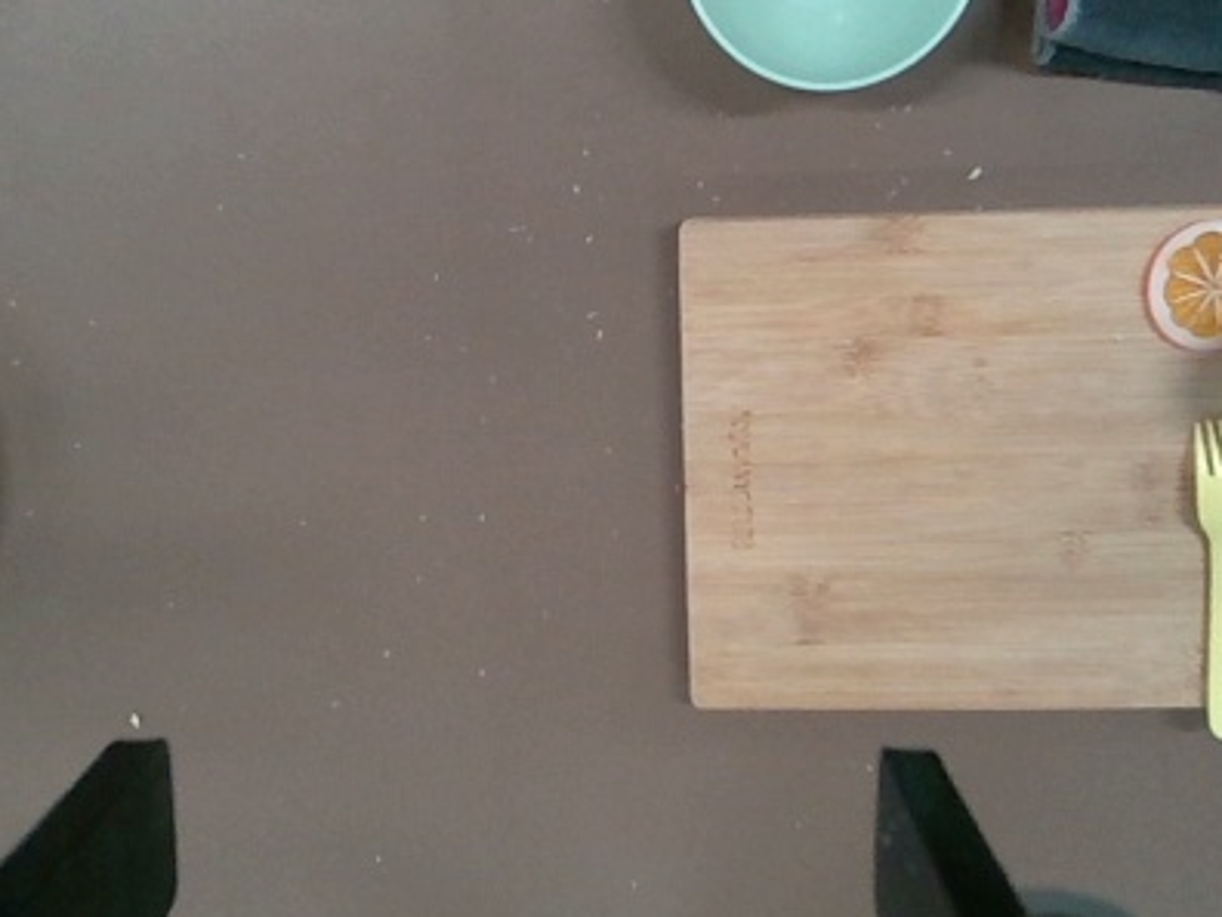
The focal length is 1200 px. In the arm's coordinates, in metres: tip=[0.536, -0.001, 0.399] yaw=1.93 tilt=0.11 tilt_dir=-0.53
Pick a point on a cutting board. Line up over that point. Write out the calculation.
Cutting board: at (939, 412)
Where the gripper would land: (656, 311)
Gap right in the image ≈ 0.129 m
Gap up in the image ≈ -0.044 m
Image right, in the arm's axes = (cos(yaw), sin(yaw)) = (cos(1.93), sin(1.93)) = (-0.352, 0.936)
Image up, in the arm's axes = (-sin(yaw), cos(yaw)) = (-0.936, -0.352)
Move = gap right × image right + gap up × image up = 0.129 × (-0.352, 0.936) + (-0.044) × (-0.936, -0.352) = (-0.004, 0.136) m
Goal = tip + move = (0.536, -0.001) + (-0.004, 0.136) = (0.532, 0.135) m
Length of the move = √((-0.004)² + 0.136²) = 0.136 m
Already lined up (within 0.02 m)? 0.136 ≥ 0.02, so no
